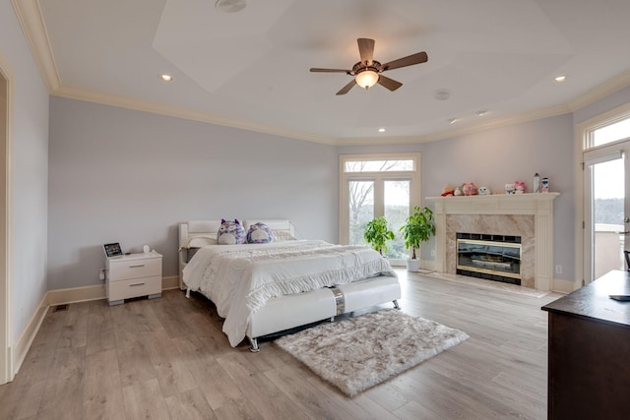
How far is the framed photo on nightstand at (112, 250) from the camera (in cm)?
387.7
